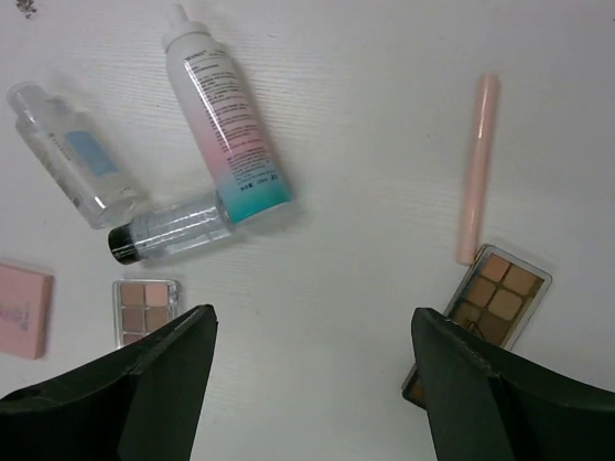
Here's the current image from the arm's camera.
To push the capped bottle at (172, 228) away from the gripper, which side of it should your hand go on, left or right, as seen from the camera? -> Right
If the gripper's shell got scuffed by the capped bottle at (172, 228), which side, left or right in the camera's view, would the scuff least likely be on? -> Right
